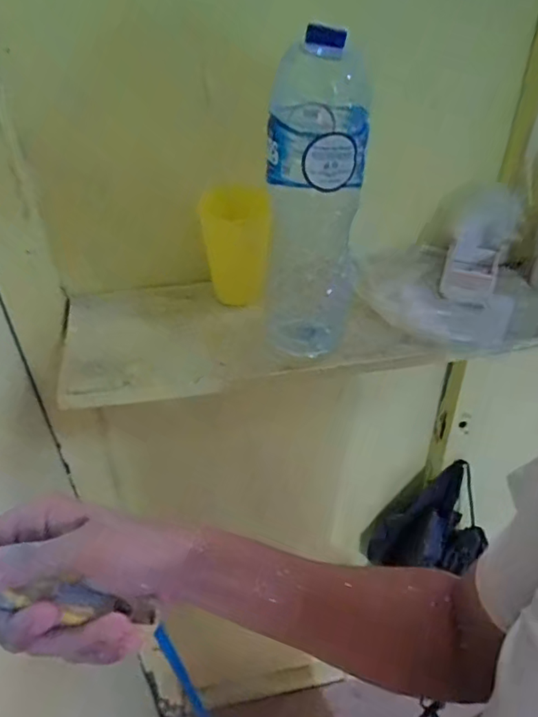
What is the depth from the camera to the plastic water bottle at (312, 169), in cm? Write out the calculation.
Edge pixels: (324, 25), (305, 358)
True size parallel to the image plane ≈ 30.9 cm
Size in the image = √((324 − 305)² + (358 − 25)²) = 334 px
Focal length ≈ 530 px
Depth = focal length × true size ÷ size in the image = 530 × 30.9 ÷ 334 = 49.0 cm
